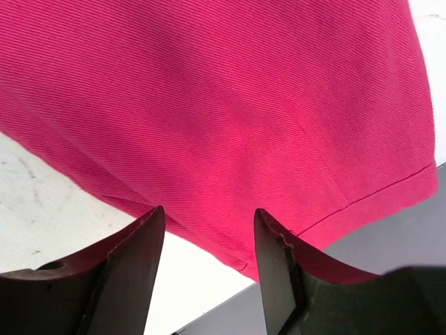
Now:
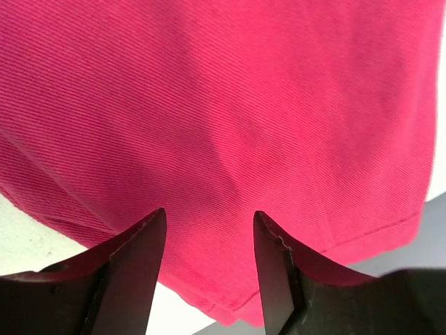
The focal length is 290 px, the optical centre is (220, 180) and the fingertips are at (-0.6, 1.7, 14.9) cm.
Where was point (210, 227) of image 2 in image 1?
[228, 195]
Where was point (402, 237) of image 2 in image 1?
[418, 192]
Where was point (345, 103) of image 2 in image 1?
[326, 75]
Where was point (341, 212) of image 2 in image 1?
[346, 172]
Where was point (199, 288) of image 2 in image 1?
[229, 248]
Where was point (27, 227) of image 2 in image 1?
[92, 205]
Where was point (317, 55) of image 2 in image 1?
[290, 39]
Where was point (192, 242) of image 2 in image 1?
[215, 209]
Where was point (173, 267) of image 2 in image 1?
[203, 230]
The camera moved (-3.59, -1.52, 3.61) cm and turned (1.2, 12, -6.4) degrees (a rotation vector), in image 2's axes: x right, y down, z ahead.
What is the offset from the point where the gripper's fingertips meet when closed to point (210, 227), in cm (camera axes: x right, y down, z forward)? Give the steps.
Same point in image 1: (228, 195)
Lens distortion: small
Corrected for the turn = (228, 195) rotated by (-1.2, -12, 6.4) degrees = (165, 199)
Shift in x = 165 − 210 = -45 px
Pixels from centre = 165 − 220 = -55 px
Depth = (focal length × move right − pixels from centre × move ahead) / shift = (290 × (-3.59) − (-55) × 3.61) / (-45) = (-1041.1 − (-198.55)) / (-45) = -842.55 / (-45) = 18.7 cm
Right of the camera = (x − centre x) × depth / focal length = (210 − 220) × 18.7 / 290 = -0.6 cm
Down from the camera = (y − centre y) × depth / focal length = (227 − 180) × 18.7 / 290 = 3.0 cm
From the fingertips = (right, down, depth) − fingertips = (-0.6, 3.0, 18.7) − (-0.6, 1.7, 14.9) = (0.0, 1.3, 3.8) cm
Would the fingertips close on that exact spot? no
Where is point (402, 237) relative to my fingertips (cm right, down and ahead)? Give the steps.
Same point in image 1: (418, 192)
Lens distortion: small
Corrected for the turn = (418, 192) rotated by (-1.2, -12, 6.4) degrees = (337, 213)
Shift in x = 337 − 402 = -65 px
Pixels from centre = 337 − 220 = 117 px
Depth = (focal length × move right − pixels from centre × move ahead) / shift = (290 × (-3.59) − 117 × 3.61) / (-65) = (-1041.1 − 422.37) / (-65) = -1463.47 / (-65) = 22.5 cm
Right of the camera ≈ 14.3 cm
Down from the camera ≈ 4.5 cm
From the fingertips = (right, down, depth) − fingertips = (14.3, 4.5, 22.5) − (-0.6, 1.7, 14.9) = (14.9, 2.8, 7.6) cm
Would the fingertips close on that exact spot? no
